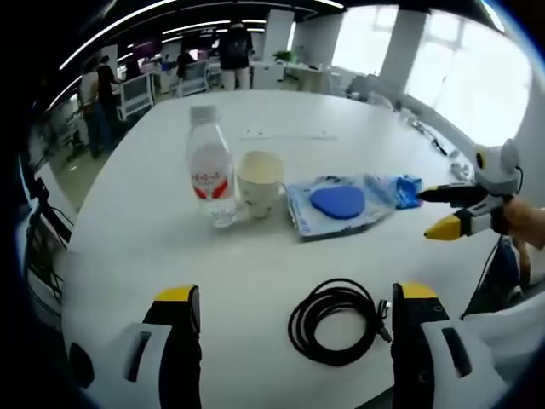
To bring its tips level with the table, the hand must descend 10.0 cm.
